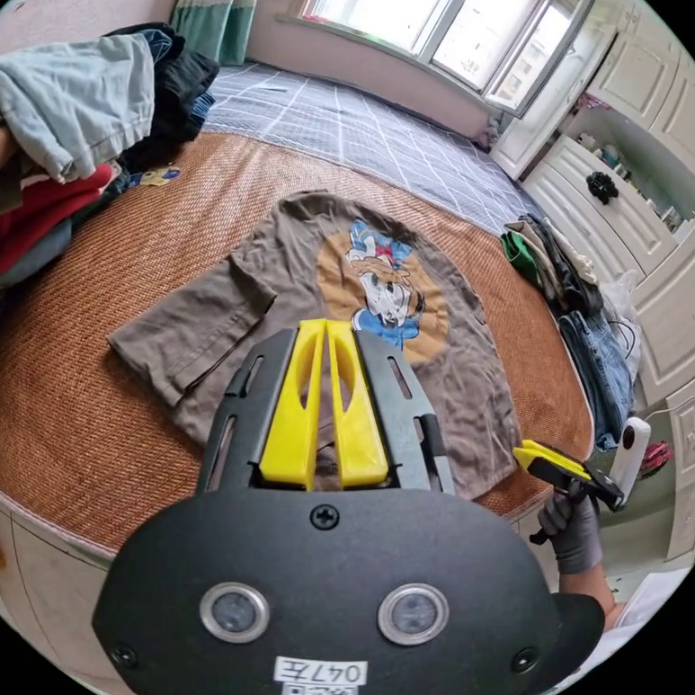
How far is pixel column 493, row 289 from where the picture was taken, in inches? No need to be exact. 63 in
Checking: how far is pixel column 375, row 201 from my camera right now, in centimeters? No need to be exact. 150 cm
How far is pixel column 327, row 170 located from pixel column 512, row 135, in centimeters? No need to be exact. 591 cm
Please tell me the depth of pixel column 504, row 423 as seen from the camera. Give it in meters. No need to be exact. 1.04 m
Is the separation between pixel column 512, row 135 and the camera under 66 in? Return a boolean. false
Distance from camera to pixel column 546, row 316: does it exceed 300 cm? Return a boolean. false
